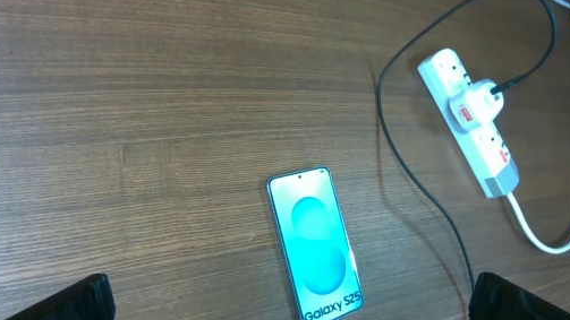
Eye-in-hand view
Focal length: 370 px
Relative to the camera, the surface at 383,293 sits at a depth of 38.5 cm.
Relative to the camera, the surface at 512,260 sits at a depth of 48.2 cm.
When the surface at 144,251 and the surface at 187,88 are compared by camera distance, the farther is the surface at 187,88.
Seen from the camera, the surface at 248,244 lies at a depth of 33.5 cm.
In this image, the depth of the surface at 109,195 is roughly 29.7 cm.
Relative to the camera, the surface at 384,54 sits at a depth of 46.0 cm.
